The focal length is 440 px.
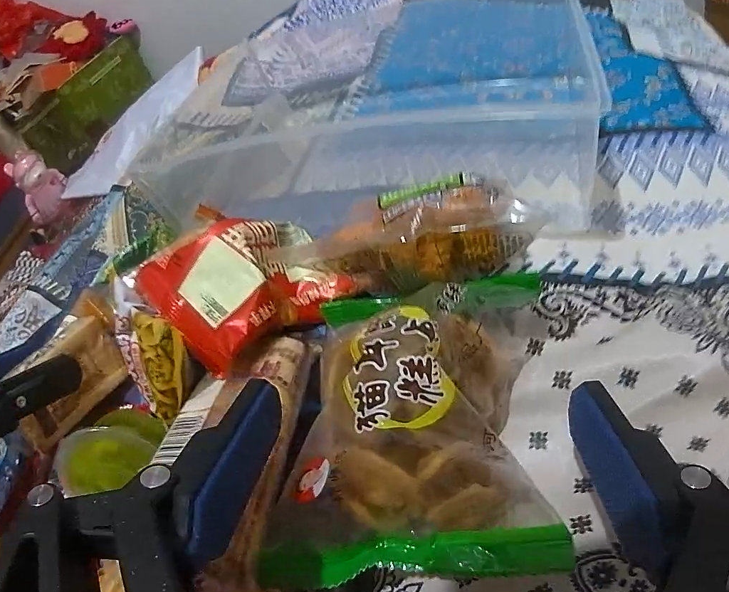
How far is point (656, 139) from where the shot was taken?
19.6 cm

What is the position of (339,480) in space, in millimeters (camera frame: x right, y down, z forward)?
(-7, 44, 100)

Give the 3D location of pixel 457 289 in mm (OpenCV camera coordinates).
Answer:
(28, -2, 131)

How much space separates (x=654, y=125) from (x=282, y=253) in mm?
219

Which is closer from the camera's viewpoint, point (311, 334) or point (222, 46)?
point (311, 334)

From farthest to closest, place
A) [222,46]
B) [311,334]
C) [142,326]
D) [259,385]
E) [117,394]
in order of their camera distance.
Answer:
1. [222,46]
2. [117,394]
3. [311,334]
4. [142,326]
5. [259,385]

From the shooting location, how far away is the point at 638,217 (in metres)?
0.177

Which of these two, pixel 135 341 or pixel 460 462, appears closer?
pixel 460 462

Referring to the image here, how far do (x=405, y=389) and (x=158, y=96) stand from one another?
1.007m

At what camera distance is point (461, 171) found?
17.4cm

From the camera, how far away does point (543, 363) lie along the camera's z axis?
14.1 centimetres

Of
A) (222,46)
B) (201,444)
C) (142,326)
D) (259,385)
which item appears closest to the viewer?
(201,444)

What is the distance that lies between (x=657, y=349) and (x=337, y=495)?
0.351 ft

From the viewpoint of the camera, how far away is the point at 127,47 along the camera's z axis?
1326 millimetres

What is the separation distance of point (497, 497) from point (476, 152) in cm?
12.7

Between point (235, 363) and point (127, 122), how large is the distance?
0.991 metres

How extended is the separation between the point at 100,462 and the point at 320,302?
0.377ft

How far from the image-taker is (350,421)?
0.342ft

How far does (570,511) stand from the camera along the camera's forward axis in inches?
4.21

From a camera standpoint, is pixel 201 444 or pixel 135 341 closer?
pixel 201 444

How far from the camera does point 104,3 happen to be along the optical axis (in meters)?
1.232

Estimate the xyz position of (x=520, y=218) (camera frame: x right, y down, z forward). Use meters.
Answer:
(0.050, -0.025, 0.135)

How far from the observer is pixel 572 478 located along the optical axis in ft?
0.378
